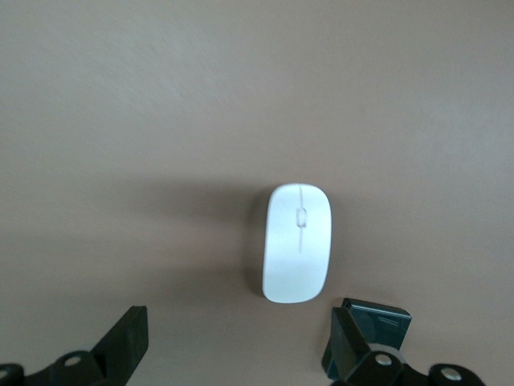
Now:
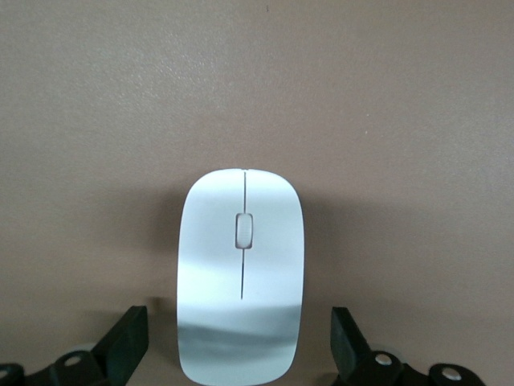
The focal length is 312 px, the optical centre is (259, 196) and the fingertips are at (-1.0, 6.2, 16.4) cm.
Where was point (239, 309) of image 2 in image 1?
[298, 258]
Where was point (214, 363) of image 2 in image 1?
[282, 289]
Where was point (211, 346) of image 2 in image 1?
[282, 278]
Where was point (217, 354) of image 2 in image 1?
[284, 283]
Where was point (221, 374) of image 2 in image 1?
[285, 295]
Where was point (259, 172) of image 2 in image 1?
[307, 185]
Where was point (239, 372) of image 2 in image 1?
[294, 295]
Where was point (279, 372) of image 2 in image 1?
[315, 294]
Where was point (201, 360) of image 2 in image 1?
[276, 287]
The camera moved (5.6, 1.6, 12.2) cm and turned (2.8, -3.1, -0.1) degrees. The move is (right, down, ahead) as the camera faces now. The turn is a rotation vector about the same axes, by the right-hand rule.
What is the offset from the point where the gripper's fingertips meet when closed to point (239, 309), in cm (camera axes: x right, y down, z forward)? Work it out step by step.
Match in image 1: (298, 258)
Lens distortion: small
With the camera's turn undone = (298, 258) rotated by (-2.8, 3.1, 0.1) degrees = (316, 275)
Disparity in x = 316 - 239 = 77 px
Pixels from centre = 316 - 259 = 57 px
Depth = (focal length × move right - pixels from centre × move ahead) / disparity = (312 × 5.6 - 57 × 12.2) / 77 = (1747.2 - 695.4) / 77 = 1051.8 / 77 = 13.7 cm
Right of the camera = (x - centre x) × depth / focal length = (239 - 259) × 13.7 / 312 = -0.9 cm
Down from the camera = (y - centre y) × depth / focal length = (309 - 196) × 13.7 / 312 = 5.0 cm
Offset = (right, down, depth) - fingertips = (-0.9, 5.0, 13.7) - (-1.0, 6.2, 16.4) = (0.1, -1.2, -2.7) cm
Would closing now pinch that exact spot? maybe
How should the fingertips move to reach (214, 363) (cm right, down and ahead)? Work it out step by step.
Match in image 1: (282, 289)
Lens distortion: small
With the camera's turn undone = (282, 289) rotated by (-2.8, 3.1, 0.1) degrees = (299, 306)
Disparity in x = 299 - 214 = 85 px
Pixels from centre = 299 - 259 = 40 px
Depth = (focal length × move right - pixels from centre × move ahead) / disparity = (312 × 5.6 - 40 × 12.2) / 85 = (1747.2 - 488) / 85 = 1259.2 / 85 = 14.8 cm
Right of the camera = (x - centre x) × depth / focal length = (214 - 259) × 14.8 / 312 = -2.1 cm
Down from the camera = (y - centre y) × depth / focal length = (363 - 196) × 14.8 / 312 = 7.9 cm
Offset = (right, down, depth) - fingertips = (-2.1, 7.9, 14.8) - (-1.0, 6.2, 16.4) = (-1.1, 1.7, -1.6) cm
Would closing now pinch that exact spot? maybe
